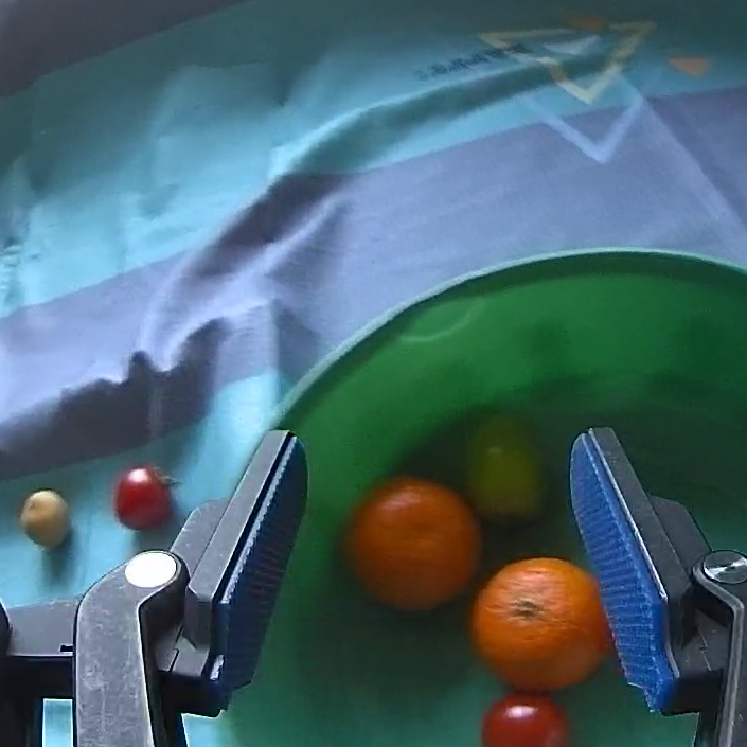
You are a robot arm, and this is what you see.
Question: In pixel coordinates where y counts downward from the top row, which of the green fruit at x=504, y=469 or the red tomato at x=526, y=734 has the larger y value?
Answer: the red tomato

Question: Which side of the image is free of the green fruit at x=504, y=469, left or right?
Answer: left

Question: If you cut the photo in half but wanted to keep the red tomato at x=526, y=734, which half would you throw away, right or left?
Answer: left

